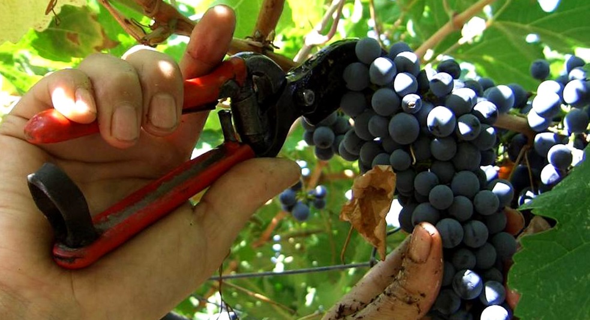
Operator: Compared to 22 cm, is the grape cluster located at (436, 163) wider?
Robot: no
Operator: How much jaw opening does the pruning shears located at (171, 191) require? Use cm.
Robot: 5 cm
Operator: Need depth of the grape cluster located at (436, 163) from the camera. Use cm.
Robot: 61 cm
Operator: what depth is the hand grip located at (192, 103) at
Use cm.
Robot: 53 cm
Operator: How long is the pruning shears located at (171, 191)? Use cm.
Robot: 18 cm
